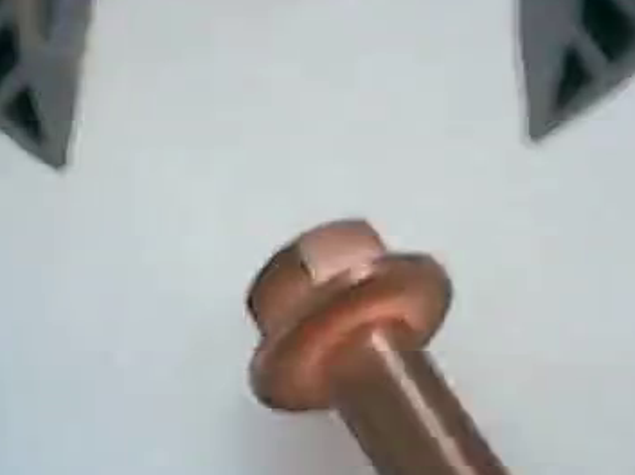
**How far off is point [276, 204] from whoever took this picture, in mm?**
197

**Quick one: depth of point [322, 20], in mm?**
181

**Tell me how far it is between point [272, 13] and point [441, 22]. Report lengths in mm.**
37

